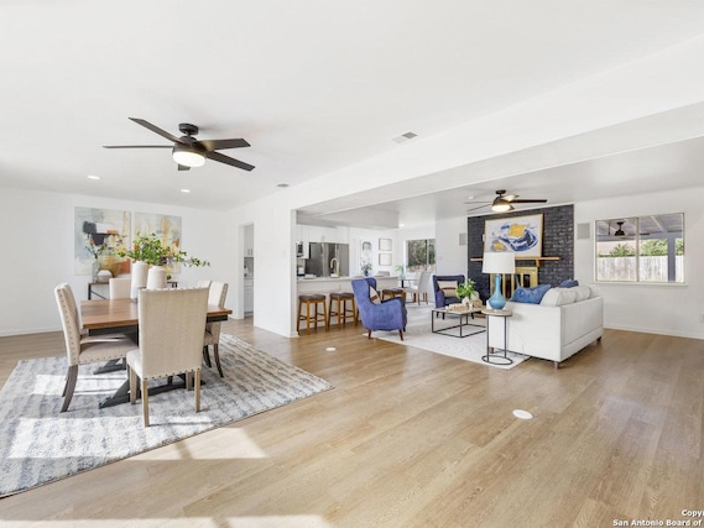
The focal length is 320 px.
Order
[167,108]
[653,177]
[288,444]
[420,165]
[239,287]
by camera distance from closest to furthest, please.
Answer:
[288,444], [167,108], [420,165], [653,177], [239,287]

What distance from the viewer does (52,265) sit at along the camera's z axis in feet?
18.4

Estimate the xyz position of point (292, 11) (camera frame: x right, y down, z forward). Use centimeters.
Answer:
(-31, -130, 164)

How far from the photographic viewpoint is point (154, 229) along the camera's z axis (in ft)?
21.3

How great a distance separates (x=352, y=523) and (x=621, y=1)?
113 inches

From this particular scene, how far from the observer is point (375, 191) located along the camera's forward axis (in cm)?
405

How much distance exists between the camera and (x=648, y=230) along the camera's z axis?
5.56 metres

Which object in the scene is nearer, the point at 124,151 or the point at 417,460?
the point at 417,460

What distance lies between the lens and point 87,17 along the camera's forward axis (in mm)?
1666

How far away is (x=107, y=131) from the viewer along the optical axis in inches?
119

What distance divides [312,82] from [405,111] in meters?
0.86

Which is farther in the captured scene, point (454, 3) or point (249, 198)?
point (249, 198)

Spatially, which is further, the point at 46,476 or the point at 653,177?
the point at 653,177

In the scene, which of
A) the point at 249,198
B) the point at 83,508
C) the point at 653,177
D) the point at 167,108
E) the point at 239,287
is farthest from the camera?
the point at 239,287

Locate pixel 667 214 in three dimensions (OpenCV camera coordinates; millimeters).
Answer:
(5252, -825, 5311)

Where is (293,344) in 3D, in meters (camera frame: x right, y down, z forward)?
(-0.88, 1.21, 4.80)

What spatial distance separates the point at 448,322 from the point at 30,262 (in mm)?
7647

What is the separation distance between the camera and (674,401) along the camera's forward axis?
109 inches

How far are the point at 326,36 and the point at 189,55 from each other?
86cm

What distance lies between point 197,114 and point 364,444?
2911 millimetres

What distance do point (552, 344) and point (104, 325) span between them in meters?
4.36

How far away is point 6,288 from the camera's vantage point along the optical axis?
5258mm

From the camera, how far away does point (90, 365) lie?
3.78 m
